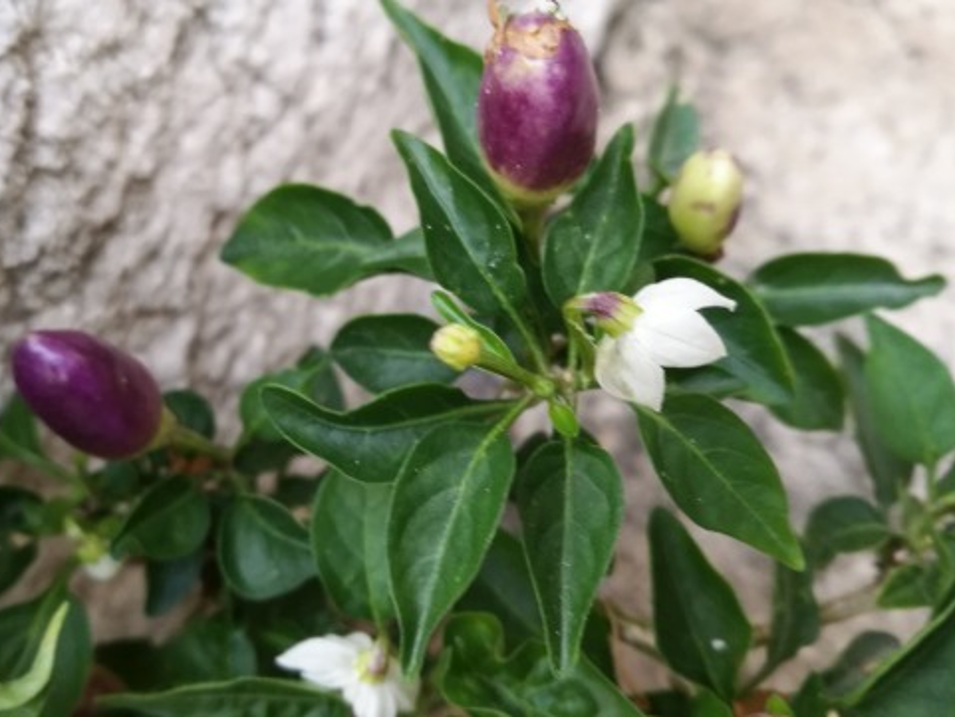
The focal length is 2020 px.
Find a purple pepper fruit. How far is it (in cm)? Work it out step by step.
Pixel: (88, 392)
Edges: (14, 344), (155, 433)
Apparent span = √((155 - 14)² + (433 - 344)²) = 167 px
Physical span ≈ 2.6 cm
Distance = focal length × physical span / apparent span = 2020 × 2.6 / 167 = 31.4 cm
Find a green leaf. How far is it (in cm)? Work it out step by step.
Pixel: (443, 525)
Edges: (406, 670), (475, 426)
Apparent span = √((475 - 406)² + (670 - 426)²) = 254 px
Physical span ≈ 3.5 cm
Distance = focal length × physical span / apparent span = 2020 × 3.5 / 254 = 27.8 cm
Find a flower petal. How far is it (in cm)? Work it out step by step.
Pixel: (678, 338)
Edges: (634, 328), (725, 350)
Apparent span = √((725 - 634)² + (350 - 328)²) = 94 px
Physical span ≈ 1.3 cm
Distance = focal length × physical span / apparent span = 2020 × 1.3 / 94 = 27.9 cm
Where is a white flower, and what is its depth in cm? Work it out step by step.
Pixel: (654, 336)
Edges: (596, 374), (721, 294)
Apparent span = √((721 - 596)² + (374 - 294)²) = 148 px
Physical span ≈ 2.0 cm
Distance = focal length × physical span / apparent span = 2020 × 2.0 / 148 = 27.3 cm
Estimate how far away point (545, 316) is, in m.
0.31
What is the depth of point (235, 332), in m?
0.41
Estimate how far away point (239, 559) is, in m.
0.34
